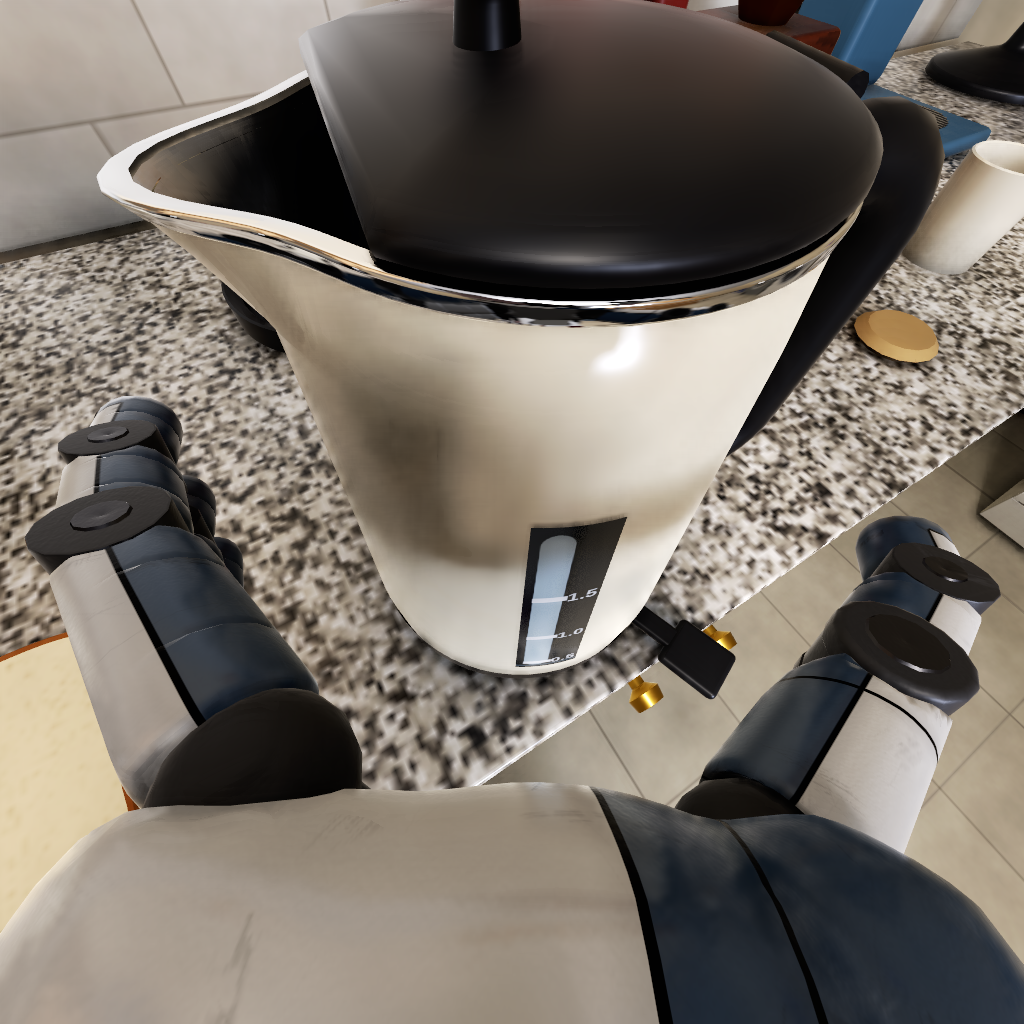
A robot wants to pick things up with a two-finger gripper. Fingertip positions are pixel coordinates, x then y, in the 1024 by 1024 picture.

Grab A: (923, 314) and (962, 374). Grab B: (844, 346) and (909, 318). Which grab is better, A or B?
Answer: B

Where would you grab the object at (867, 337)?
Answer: [[841, 316], [944, 368]]

